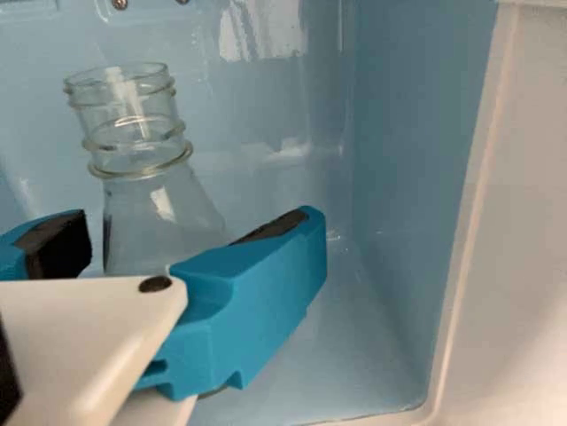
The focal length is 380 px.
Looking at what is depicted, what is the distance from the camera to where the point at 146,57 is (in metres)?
0.184

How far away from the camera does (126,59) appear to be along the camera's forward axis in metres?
0.183
